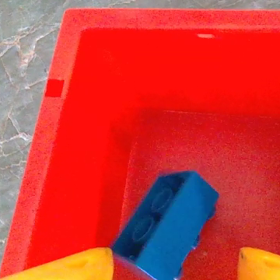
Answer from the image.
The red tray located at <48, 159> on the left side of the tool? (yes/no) yes
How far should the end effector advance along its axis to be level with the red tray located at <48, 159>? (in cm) around 2.2 cm
